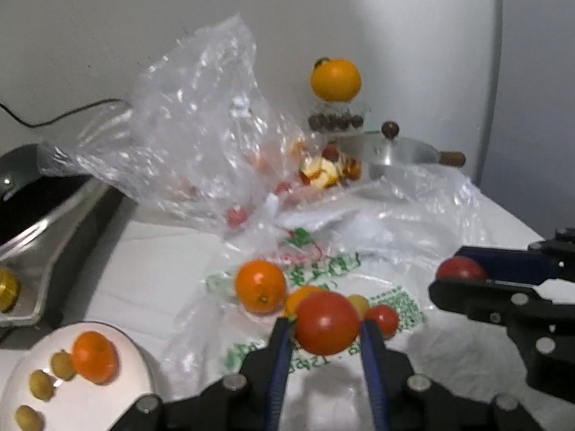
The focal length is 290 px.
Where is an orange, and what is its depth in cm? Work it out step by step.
Position in the image: (260, 281)
Endpoints: (260, 260), (260, 314)
Span in pixels = 314 − 260 = 54 px
Physical span ≈ 4.6 cm
Distance from the camera = focal length × physical span ÷ span in pixels = 290 × 4.6 ÷ 54 = 24.7 cm
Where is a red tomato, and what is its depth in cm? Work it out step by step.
Position in the image: (326, 328)
Endpoints: (295, 323), (359, 323)
Span in pixels = 359 − 295 = 64 px
Physical span ≈ 2.6 cm
Distance from the camera = focal length × physical span ÷ span in pixels = 290 × 2.6 ÷ 64 = 11.8 cm
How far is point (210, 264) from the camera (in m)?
0.308
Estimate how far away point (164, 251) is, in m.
0.329
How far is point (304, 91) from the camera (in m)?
0.578
